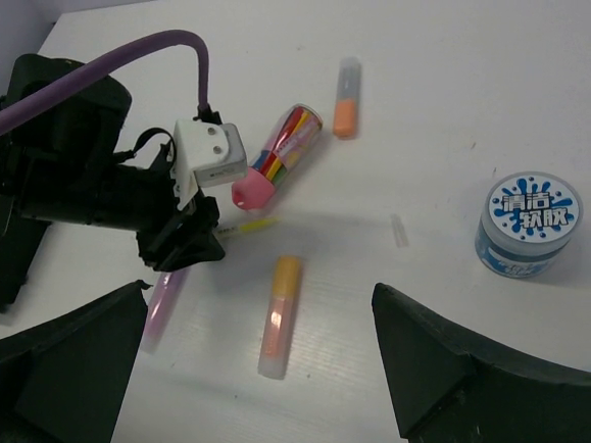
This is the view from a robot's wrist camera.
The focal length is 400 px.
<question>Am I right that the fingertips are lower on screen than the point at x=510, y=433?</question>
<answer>no</answer>
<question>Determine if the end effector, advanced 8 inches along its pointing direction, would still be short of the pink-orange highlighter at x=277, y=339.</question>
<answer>no</answer>
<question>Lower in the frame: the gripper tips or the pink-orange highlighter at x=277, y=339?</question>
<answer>the pink-orange highlighter at x=277, y=339</answer>
